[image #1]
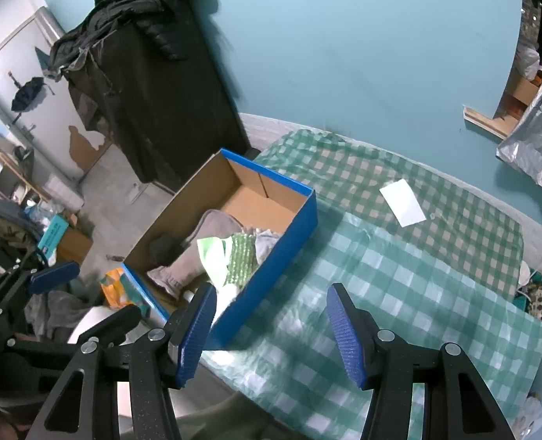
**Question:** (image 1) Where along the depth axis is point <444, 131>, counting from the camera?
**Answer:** 62.1 centimeters

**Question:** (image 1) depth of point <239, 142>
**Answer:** 129.5 centimeters

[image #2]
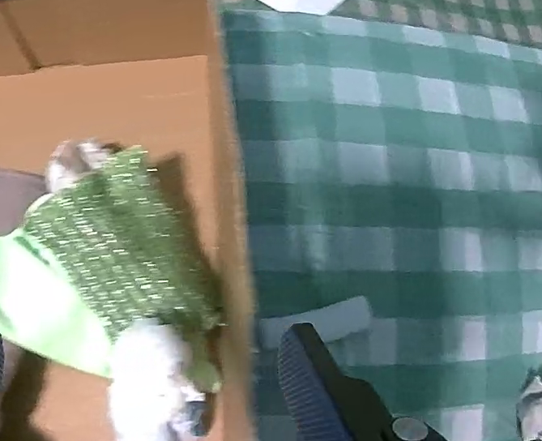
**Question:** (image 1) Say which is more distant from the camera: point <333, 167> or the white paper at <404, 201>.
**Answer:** point <333, 167>

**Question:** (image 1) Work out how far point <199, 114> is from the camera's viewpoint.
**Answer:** 97.5 centimeters

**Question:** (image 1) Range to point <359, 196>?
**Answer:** 86.4 centimeters

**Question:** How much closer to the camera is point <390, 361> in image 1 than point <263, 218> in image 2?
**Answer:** 24.9 centimeters

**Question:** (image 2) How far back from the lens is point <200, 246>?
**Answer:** 30.2 centimeters

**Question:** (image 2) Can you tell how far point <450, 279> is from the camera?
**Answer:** 32.2 centimeters

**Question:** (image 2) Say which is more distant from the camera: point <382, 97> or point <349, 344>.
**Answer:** point <382, 97>

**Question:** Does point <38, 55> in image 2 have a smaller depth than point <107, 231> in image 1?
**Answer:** yes

